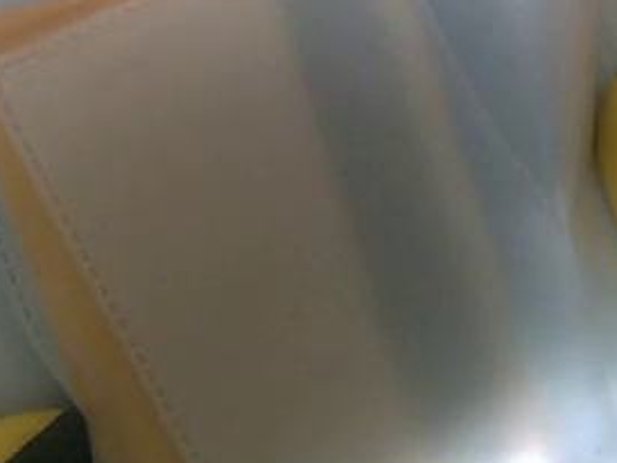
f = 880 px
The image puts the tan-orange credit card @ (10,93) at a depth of 9 cm.
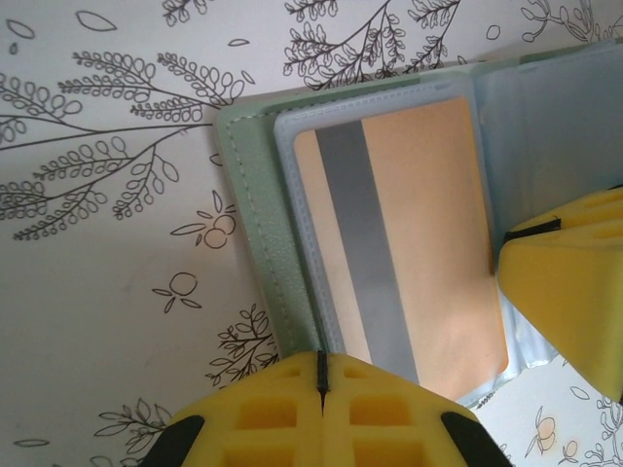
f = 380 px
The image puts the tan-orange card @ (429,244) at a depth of 10 cm.
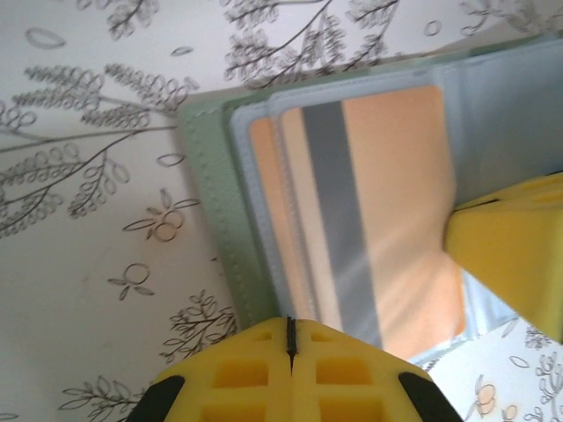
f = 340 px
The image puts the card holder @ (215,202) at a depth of 9 cm.
